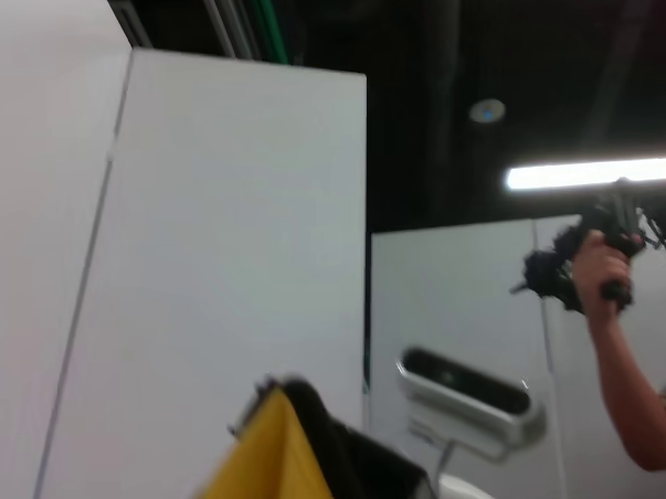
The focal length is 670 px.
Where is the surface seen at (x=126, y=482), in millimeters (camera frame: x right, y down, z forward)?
(-231, 262, 759)

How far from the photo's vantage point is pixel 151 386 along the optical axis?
80.5 cm

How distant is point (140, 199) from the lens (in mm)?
915

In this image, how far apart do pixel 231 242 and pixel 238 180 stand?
0.10 m

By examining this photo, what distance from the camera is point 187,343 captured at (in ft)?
2.73

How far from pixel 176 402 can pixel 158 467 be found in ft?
0.24

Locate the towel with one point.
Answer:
(264, 460)

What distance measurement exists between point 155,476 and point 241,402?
0.12m

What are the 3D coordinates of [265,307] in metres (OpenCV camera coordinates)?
(-0.086, 0.074, 0.855)

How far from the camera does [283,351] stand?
2.723 feet

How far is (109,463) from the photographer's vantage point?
76.6 centimetres

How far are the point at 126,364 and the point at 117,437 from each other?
85 mm

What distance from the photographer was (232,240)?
0.90m

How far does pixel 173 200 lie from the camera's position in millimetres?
917

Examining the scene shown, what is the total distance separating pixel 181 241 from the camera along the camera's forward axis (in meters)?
0.89
